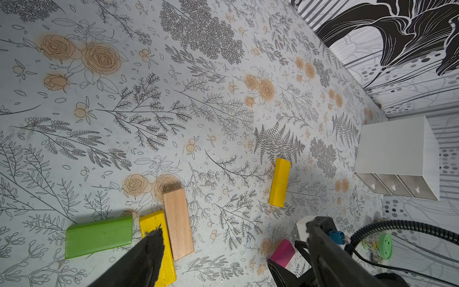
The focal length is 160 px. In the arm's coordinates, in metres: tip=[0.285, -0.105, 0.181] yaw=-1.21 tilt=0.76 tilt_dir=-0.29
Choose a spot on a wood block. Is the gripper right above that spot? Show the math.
Wood block: at (174, 198)
Going straight down, the gripper lands at: (176, 194)
Offset right in the picture ~ -0.002 m
Offset up in the picture ~ -0.007 m
Picture right, in the arm's axes = (cos(yaw), sin(yaw)) = (cos(-1.21), sin(-1.21)) = (0.353, -0.936)
Picture up, in the arm's axes = (-sin(yaw), cos(yaw)) = (0.936, 0.353)
Move = offset right * picture right + offset up * picture up = -0.002 * (0.353, -0.936) + (-0.007) * (0.936, 0.353) = (-0.007, -0.001) m
New position = tip + move = (0.285, -0.105) + (-0.007, -0.001) = (0.278, -0.106) m
Length of the move = sqrt((-0.007)**2 + (-0.001)**2) = 0.007 m
Lined up (within 0.02 m)? 0.007 < 0.02, so yes
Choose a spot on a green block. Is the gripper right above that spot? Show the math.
Green block: at (94, 236)
Going straight down, the gripper lands at: (176, 194)
Offset right in the picture ~ -0.090 m
Offset up in the picture ~ -0.037 m
Picture right, in the arm's axes = (cos(yaw), sin(yaw)) = (cos(-1.21), sin(-1.21)) = (0.353, -0.936)
Picture up, in the arm's axes = (-sin(yaw), cos(yaw)) = (0.936, 0.353)
Move = offset right * picture right + offset up * picture up = -0.090 * (0.353, -0.936) + (-0.037) * (0.936, 0.353) = (-0.066, 0.071) m
New position = tip + move = (0.285, -0.105) + (-0.066, 0.071) = (0.219, -0.034) m
Length of the move = sqrt((-0.066)**2 + 0.071**2) = 0.097 m
Lined up (within 0.02 m)? 0.097 >= 0.02, so no
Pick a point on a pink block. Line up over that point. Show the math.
Pink block: at (284, 253)
Going straight down, the gripper lands at: (176, 194)
Offset right in the picture ~ 0.214 m
Offset up in the picture ~ -0.129 m
Picture right, in the arm's axes = (cos(yaw), sin(yaw)) = (cos(-1.21), sin(-1.21)) = (0.353, -0.936)
Picture up, in the arm's axes = (-sin(yaw), cos(yaw)) = (0.936, 0.353)
Move = offset right * picture right + offset up * picture up = 0.214 * (0.353, -0.936) + (-0.129) * (0.936, 0.353) = (-0.045, -0.246) m
New position = tip + move = (0.285, -0.105) + (-0.045, -0.246) = (0.240, -0.351) m
Length of the move = sqrt((-0.045)**2 + (-0.246)**2) = 0.250 m
Lined up already (within 0.02 m)? 0.250 >= 0.02, so no
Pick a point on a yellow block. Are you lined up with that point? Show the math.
Yellow block: at (282, 164)
Going straight down, the gripper lands at: (176, 194)
Offset right in the picture ~ 0.212 m
Offset up in the picture ~ 0.038 m
Picture right, in the arm's axes = (cos(yaw), sin(yaw)) = (cos(-1.21), sin(-1.21)) = (0.353, -0.936)
Picture up, in the arm's axes = (-sin(yaw), cos(yaw)) = (0.936, 0.353)
Move = offset right * picture right + offset up * picture up = 0.212 * (0.353, -0.936) + 0.038 * (0.936, 0.353) = (0.110, -0.185) m
New position = tip + move = (0.285, -0.105) + (0.110, -0.185) = (0.395, -0.290) m
Length of the move = sqrt(0.110**2 + (-0.185)**2) = 0.215 m
Lined up (within 0.02 m)? 0.215 >= 0.02, so no
